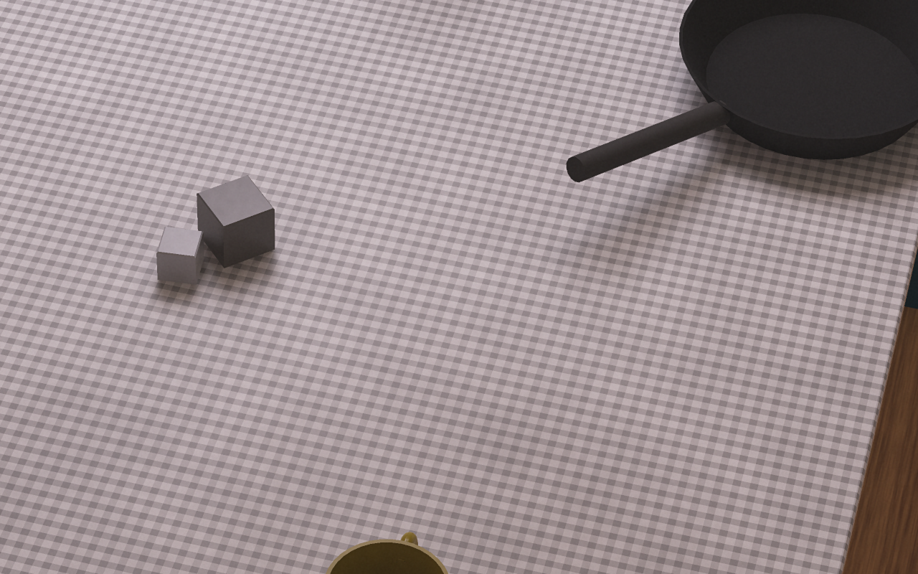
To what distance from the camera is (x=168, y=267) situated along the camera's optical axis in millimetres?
2576

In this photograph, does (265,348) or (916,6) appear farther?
(916,6)

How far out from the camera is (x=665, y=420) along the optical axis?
2495 mm

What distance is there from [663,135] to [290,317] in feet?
1.15

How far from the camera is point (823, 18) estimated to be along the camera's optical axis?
112.08 inches

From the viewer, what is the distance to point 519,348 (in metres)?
2.55

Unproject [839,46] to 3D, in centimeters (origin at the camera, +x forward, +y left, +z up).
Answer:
(282.0, -33.4, 21.1)

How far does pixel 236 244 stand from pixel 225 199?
0.04m

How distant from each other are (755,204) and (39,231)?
1.943 feet

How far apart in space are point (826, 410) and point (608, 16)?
49.9 centimetres

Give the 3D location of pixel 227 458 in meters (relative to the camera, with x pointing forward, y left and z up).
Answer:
(2.452, 0.177, -0.131)

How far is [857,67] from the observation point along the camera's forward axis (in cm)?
280.0

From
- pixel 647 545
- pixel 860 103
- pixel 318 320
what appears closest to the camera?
pixel 647 545

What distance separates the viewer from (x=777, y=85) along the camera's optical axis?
109.42 inches

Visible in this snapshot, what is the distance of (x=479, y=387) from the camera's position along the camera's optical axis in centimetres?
251.5

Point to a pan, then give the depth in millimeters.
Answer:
[788, 80], 2785 millimeters

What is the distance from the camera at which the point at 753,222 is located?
266.1cm

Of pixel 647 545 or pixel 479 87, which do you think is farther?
pixel 479 87
